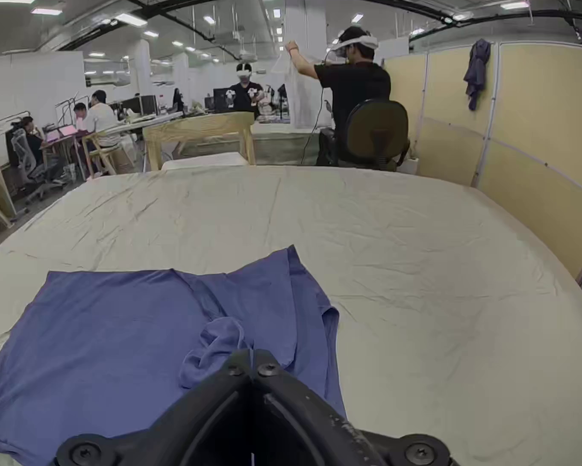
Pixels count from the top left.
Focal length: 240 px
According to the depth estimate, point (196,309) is 13 inches from the camera.
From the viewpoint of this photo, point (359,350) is 12 inches away.
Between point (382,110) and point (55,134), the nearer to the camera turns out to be point (382,110).
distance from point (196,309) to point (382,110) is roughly 53 inches
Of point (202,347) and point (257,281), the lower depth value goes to point (202,347).
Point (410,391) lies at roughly 9 inches from the camera.
